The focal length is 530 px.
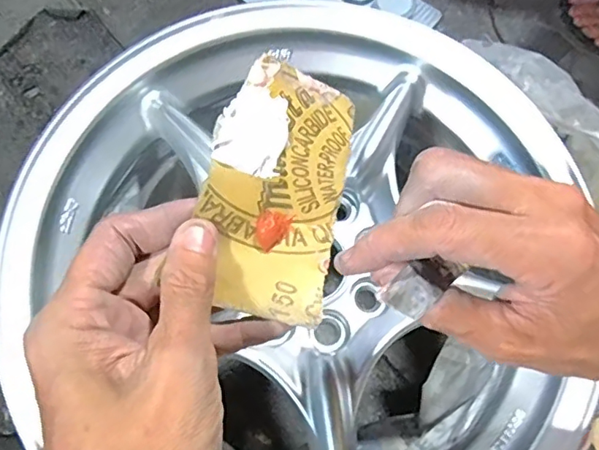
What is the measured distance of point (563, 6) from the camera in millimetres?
789

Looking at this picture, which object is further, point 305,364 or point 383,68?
point 383,68

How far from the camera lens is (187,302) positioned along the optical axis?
0.199 m

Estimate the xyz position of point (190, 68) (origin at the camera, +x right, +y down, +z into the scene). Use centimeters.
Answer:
(-8.8, -12.7, 43.0)

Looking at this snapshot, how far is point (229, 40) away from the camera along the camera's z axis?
0.430 m

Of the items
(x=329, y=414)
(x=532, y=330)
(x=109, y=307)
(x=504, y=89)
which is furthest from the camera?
(x=504, y=89)

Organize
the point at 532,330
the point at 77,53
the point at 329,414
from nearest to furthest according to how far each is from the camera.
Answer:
the point at 532,330 → the point at 329,414 → the point at 77,53

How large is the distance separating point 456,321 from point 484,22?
720 mm

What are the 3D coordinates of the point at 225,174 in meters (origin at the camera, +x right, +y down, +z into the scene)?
(-0.031, -0.021, 0.225)

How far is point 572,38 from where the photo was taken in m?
0.786

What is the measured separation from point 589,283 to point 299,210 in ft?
0.396

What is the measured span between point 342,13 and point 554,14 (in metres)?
0.525

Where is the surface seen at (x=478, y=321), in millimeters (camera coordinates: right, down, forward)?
(75, 40, 222)

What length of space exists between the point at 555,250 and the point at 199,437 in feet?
0.468

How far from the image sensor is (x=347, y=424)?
1.107ft

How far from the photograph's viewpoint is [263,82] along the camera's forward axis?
236 mm

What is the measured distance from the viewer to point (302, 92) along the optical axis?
246mm

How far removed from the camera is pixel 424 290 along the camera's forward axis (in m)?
0.207

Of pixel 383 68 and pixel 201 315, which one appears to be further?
pixel 383 68

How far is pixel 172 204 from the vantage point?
222 millimetres

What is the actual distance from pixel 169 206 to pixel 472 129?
29.3 centimetres

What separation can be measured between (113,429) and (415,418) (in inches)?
16.18

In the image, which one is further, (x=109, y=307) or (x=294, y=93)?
(x=294, y=93)
